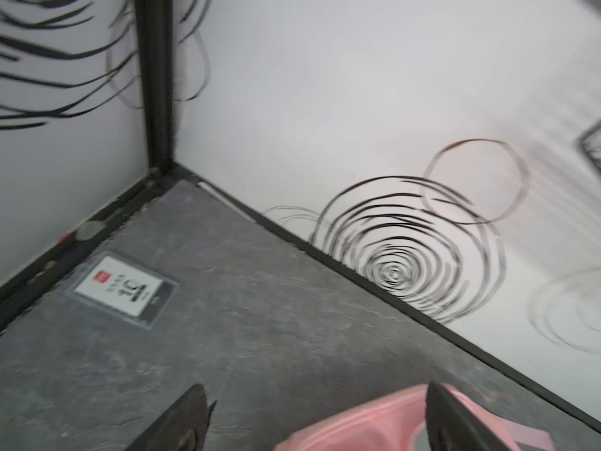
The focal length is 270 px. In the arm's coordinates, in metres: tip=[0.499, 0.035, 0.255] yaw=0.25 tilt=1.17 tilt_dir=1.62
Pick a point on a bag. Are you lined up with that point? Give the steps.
Bag: pixel (352, 434)
Going straight down, the gripper lands at: (213, 443)
Gap right in the image ≈ 0.123 m
Gap up in the image ≈ 0.005 m
Image right, in the arm's axes = (cos(yaw), sin(yaw)) = (cos(0.25), sin(0.25)) = (0.969, 0.247)
Image up, in the arm's axes = (-sin(yaw), cos(yaw)) = (-0.247, 0.969)
Move = gap right × image right + gap up × image up = 0.123 × (0.969, 0.247) + 0.005 × (-0.247, 0.969) = (0.118, 0.035) m
Goal = tip + move = (0.499, 0.035) + (0.118, 0.035) = (0.617, 0.070) m
Length of the move = √(0.118² + 0.035²) = 0.123 m
Lined up (within 0.02 m)? 0.123 ≥ 0.02, so no
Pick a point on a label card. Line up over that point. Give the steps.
Label card: pixel (125, 289)
Going straight down, the gripper lands at: (213, 443)
Gap right in the image ≈ -0.124 m
Gap up in the image ≈ 0.130 m
Image right, in the arm's axes = (cos(yaw), sin(yaw)) = (cos(0.25), sin(0.25)) = (0.969, 0.247)
Image up, in the arm's axes = (-sin(yaw), cos(yaw)) = (-0.247, 0.969)
Move = gap right × image right + gap up × image up = -0.124 × (0.969, 0.247) + 0.130 × (-0.247, 0.969) = (-0.152, 0.095) m
Goal = tip + move = (0.499, 0.035) + (-0.152, 0.095) = (0.347, 0.130) m
Length of the move = √((-0.152)² + 0.095²) = 0.179 m
Lined up already (within 0.02 m)? 0.179 ≥ 0.02, so no
